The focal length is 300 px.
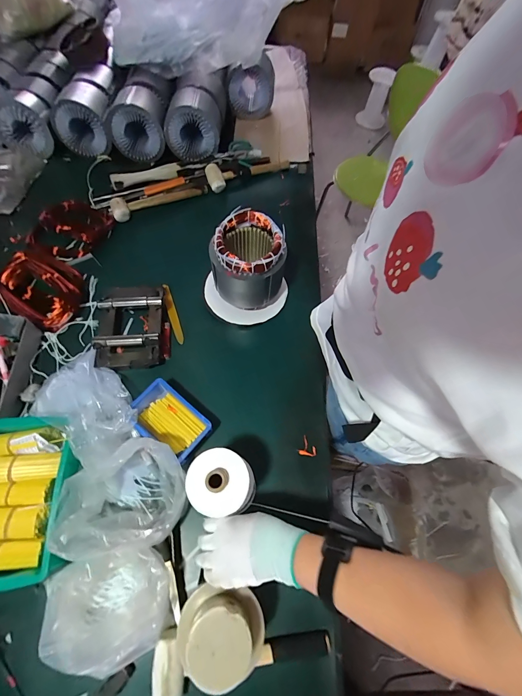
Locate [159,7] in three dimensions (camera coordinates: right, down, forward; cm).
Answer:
(-31.3, -104.9, 93.7)

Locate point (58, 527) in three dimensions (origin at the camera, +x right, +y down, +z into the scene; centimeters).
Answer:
(-31.0, 27.4, 46.4)

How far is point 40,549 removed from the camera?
0.488 meters

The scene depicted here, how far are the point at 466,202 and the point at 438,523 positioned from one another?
1.468 metres

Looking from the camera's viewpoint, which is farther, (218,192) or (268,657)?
(218,192)

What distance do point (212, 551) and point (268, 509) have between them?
16.5cm

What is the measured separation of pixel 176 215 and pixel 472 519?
5.294 ft

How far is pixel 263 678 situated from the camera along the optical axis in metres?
0.445

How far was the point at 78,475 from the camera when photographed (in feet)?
1.634

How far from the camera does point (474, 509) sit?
4.169 ft

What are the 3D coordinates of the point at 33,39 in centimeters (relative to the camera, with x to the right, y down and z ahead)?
(-86.2, -116.6, 114.8)

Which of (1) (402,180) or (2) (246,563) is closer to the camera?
(1) (402,180)

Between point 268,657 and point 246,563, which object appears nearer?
point 246,563

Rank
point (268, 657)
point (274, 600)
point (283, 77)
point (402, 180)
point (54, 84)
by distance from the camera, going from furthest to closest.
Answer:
1. point (283, 77)
2. point (54, 84)
3. point (274, 600)
4. point (268, 657)
5. point (402, 180)

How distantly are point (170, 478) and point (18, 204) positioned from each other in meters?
0.912

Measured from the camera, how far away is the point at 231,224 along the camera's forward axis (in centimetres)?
62.2

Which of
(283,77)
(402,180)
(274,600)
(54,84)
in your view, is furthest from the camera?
(283,77)

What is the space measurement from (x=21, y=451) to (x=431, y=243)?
2.234ft

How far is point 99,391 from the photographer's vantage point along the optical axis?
59.7cm

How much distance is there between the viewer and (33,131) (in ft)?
3.068

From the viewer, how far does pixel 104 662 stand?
15.82 inches

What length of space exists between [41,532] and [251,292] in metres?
0.557

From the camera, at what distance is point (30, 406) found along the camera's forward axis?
0.609 meters
